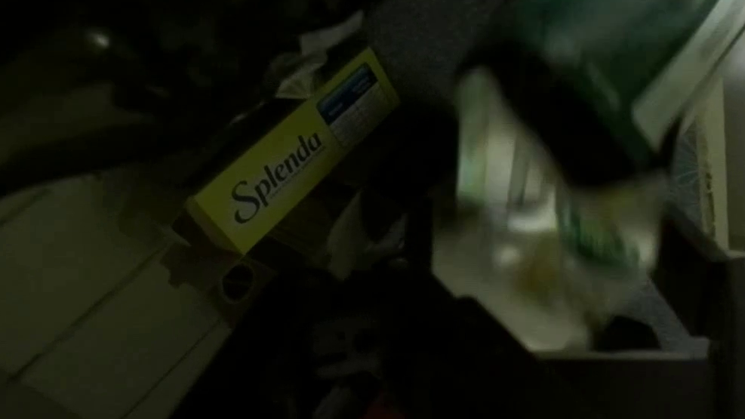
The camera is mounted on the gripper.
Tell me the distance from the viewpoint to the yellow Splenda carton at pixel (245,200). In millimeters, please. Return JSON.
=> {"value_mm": 316}
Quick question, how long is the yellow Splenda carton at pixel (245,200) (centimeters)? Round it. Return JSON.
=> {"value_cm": 15}
